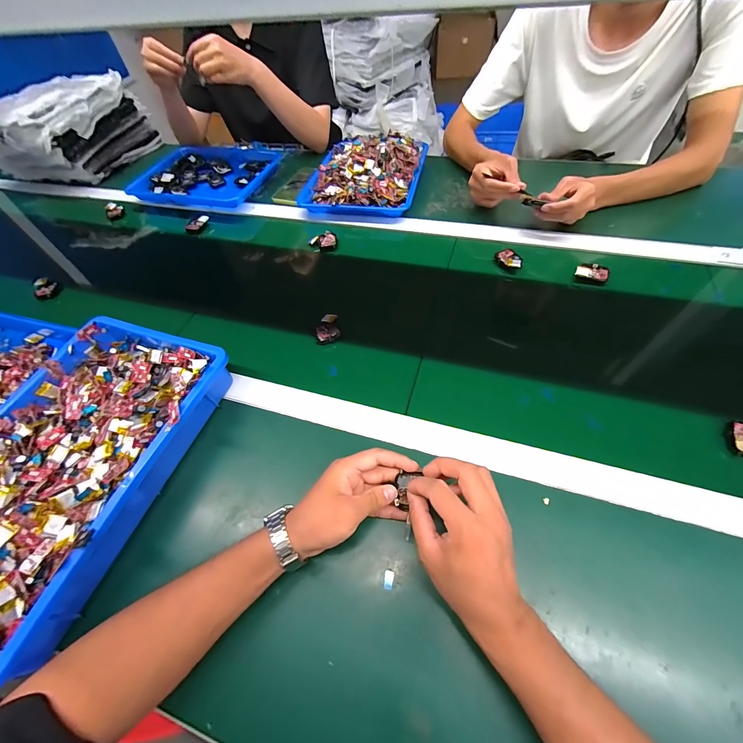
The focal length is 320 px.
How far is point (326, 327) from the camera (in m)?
0.51
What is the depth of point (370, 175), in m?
0.71
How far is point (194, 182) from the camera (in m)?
0.82
